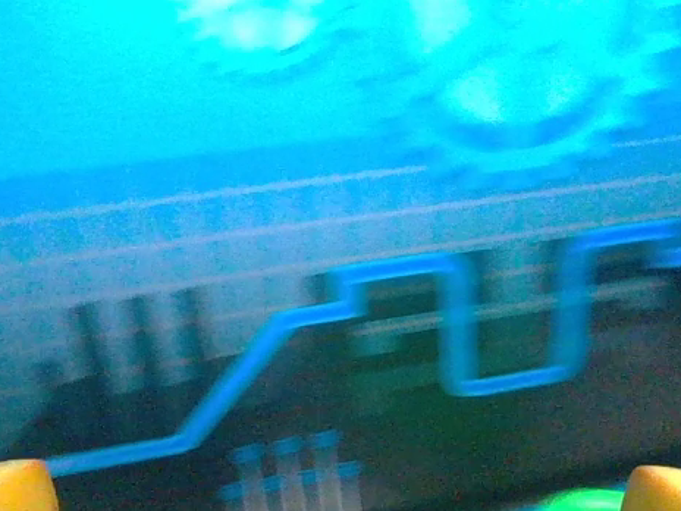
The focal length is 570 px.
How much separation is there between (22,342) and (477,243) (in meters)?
0.39

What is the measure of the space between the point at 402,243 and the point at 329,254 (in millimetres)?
64

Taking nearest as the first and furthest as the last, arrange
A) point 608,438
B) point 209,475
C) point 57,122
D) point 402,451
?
point 57,122, point 209,475, point 402,451, point 608,438

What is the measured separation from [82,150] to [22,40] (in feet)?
0.26

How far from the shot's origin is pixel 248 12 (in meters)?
0.42

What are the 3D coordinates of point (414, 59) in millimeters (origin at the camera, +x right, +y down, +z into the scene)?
(57, -151, 452)

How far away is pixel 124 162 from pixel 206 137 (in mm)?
64

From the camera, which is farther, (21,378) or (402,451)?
(402,451)

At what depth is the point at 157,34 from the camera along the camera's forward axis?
1.341ft

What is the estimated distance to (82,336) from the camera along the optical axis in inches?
18.04

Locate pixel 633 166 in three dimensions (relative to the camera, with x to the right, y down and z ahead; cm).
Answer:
(26.2, -7.9, 51.9)

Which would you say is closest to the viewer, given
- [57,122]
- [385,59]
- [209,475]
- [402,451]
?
[57,122]

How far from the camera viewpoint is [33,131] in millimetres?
408

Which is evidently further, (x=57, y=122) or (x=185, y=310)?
(x=185, y=310)

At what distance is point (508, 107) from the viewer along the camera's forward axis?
18.90 inches

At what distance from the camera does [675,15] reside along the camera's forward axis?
48.7 cm

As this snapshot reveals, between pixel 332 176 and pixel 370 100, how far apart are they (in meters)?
0.07

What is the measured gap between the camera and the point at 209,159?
441 mm

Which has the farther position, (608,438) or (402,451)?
(608,438)

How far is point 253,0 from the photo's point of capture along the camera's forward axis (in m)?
0.42

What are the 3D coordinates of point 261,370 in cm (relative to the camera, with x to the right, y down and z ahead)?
(-7.0, 10.2, 50.1)

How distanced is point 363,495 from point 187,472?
0.582ft

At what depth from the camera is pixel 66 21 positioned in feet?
1.29
